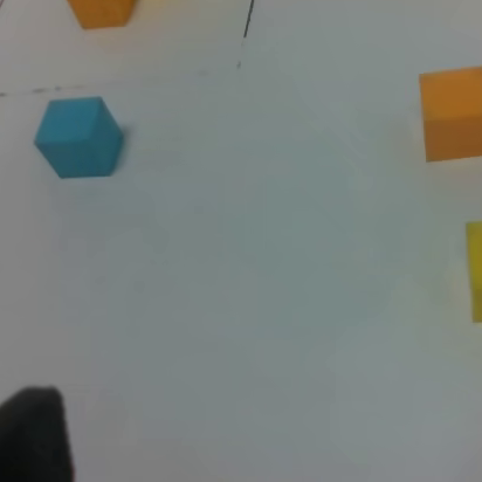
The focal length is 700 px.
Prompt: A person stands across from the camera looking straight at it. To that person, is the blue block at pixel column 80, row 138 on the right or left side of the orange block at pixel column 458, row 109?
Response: Right

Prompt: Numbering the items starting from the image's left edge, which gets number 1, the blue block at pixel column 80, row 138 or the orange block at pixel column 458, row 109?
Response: The blue block

